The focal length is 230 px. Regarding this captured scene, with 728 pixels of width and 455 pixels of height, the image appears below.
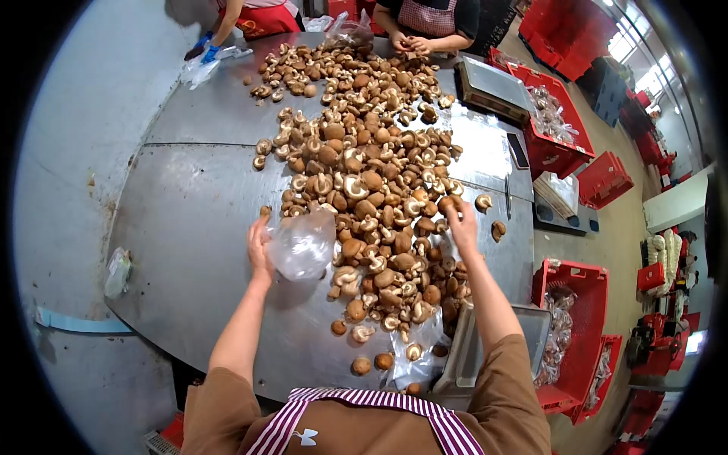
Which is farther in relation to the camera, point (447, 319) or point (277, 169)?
point (277, 169)

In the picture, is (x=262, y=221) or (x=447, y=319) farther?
(x=447, y=319)

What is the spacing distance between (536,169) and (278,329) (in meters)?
1.40

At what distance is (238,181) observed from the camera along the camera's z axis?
2.195ft

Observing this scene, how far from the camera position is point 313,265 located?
0.48 m

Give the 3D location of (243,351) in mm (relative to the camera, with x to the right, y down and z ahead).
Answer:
(-228, 225, 331)

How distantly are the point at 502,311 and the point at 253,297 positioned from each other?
1.673 ft

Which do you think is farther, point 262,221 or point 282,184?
point 282,184

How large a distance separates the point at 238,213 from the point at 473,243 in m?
0.67

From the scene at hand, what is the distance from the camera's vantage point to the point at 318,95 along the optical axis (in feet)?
2.55

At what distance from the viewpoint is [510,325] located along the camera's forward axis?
35.9 centimetres

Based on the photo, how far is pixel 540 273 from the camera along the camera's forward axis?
26.91 inches

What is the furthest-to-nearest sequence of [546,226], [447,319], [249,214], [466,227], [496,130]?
[546,226] → [496,130] → [249,214] → [447,319] → [466,227]

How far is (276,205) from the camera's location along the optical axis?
26.00 inches

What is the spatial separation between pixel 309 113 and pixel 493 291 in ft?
2.62

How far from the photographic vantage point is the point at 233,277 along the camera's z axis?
58.5cm

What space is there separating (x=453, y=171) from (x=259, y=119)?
2.438 ft

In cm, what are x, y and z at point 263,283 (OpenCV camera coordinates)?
(-23.9, 12.8, 47.5)

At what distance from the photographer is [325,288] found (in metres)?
0.61

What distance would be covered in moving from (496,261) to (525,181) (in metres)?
0.38

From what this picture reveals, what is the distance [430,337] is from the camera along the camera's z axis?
1.799 feet

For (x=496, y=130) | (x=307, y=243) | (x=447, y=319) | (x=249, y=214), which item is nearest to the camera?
(x=307, y=243)

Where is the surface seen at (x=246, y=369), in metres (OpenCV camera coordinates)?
(-0.225, 0.262, 0.322)
